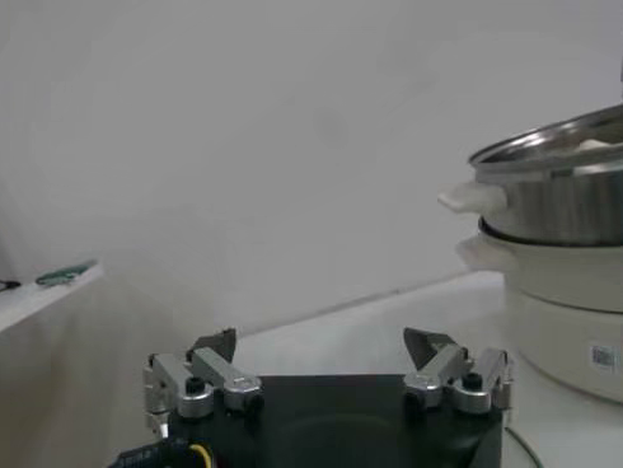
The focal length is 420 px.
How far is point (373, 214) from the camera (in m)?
0.710
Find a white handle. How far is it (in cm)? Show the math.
Location: (474, 197)
Opposite edges: (439, 198), (506, 198)
Apparent size = 506 - 439 = 67 px
Actual size ≈ 6.4 cm
Depth = focal length × actual size / apparent size = 420 × 6.4 / 67 = 40.1 cm
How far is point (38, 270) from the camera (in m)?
0.755
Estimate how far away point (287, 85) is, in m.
0.673
